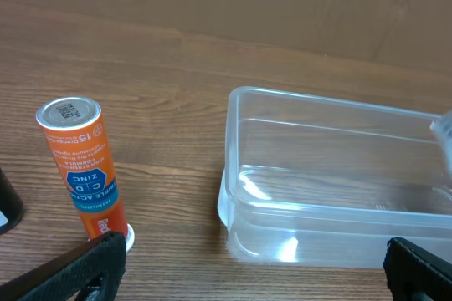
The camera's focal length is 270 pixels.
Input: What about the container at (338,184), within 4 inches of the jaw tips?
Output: no
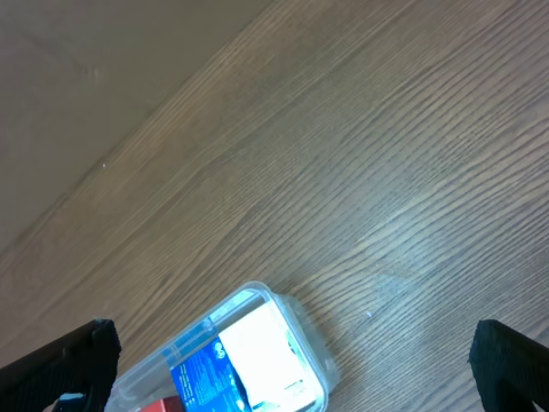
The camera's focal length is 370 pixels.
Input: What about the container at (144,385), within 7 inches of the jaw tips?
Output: no
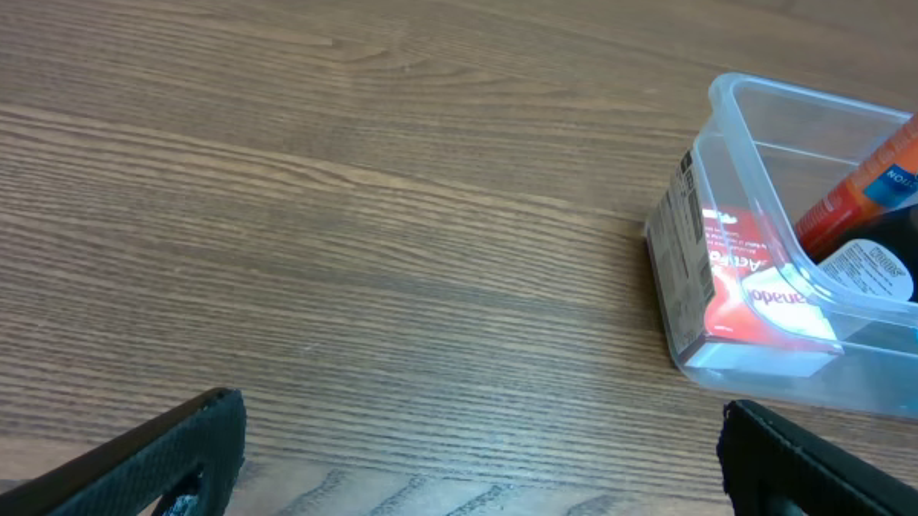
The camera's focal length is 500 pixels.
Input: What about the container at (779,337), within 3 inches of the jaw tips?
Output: no
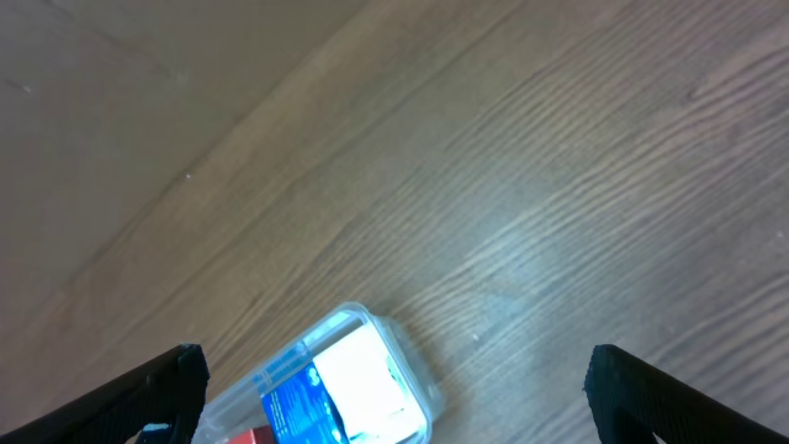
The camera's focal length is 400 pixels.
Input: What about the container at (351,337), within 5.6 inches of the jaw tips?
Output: no
